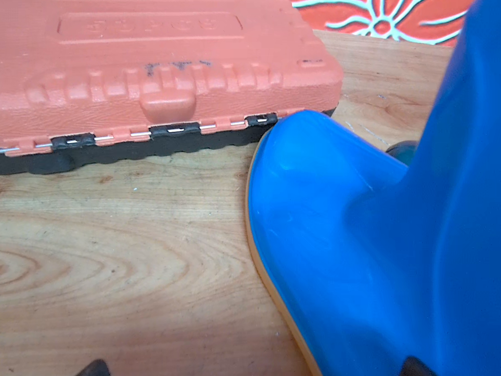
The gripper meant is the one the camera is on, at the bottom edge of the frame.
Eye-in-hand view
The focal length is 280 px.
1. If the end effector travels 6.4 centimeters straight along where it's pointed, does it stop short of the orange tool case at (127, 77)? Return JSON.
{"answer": true}
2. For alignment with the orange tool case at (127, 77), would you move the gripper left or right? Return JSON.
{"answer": "left"}
